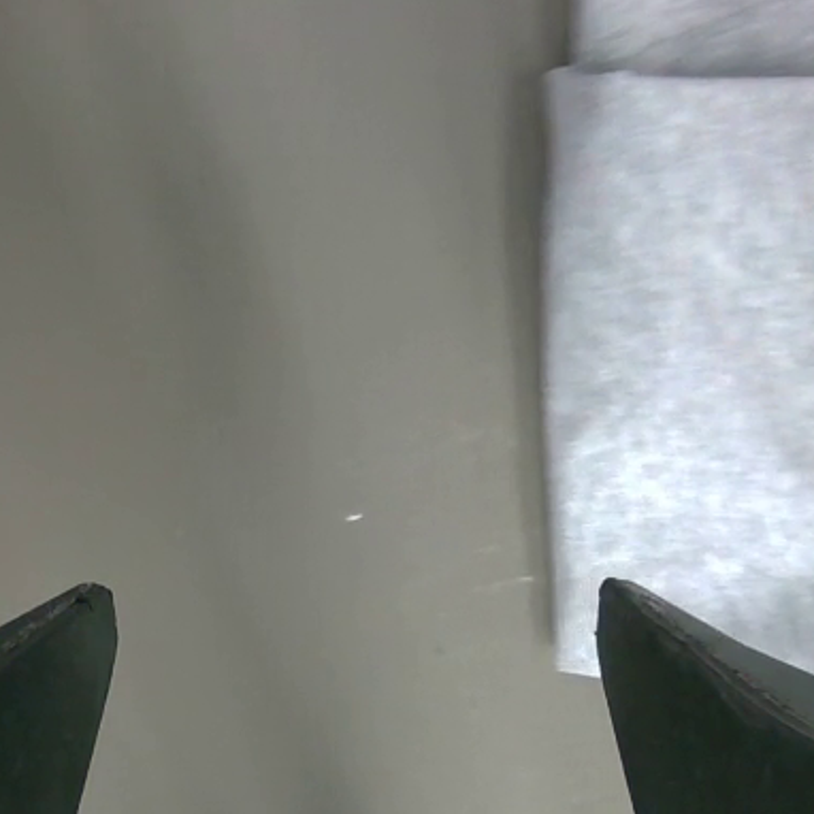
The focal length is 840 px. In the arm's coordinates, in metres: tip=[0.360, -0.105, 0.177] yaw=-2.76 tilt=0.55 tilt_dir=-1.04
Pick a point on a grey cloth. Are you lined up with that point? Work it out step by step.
Grey cloth: pixel (783, 280)
Spot straight below the gripper: (397, 408)
Error right in the picture ≈ 0.120 m
Error up in the picture ≈ 0.046 m
Picture right, in the arm's axes = (cos(yaw), sin(yaw)) = (cos(-2.76), sin(-2.76)) = (-0.928, -0.372)
Picture up, in the arm's axes = (-sin(yaw), cos(yaw)) = (0.372, -0.928)
Move = error right * picture right + error up * picture up = 0.120 * (-0.928, -0.372) + 0.046 * (0.372, -0.928) = (-0.094, -0.087) m
New position = tip + move = (0.360, -0.105) + (-0.094, -0.087) = (0.266, -0.192) m
Length of the move = sqrt((-0.094)^2 + (-0.087)^2) = 0.128 m
Lined up (within 0.02 m)? 0.128 >= 0.02, so no
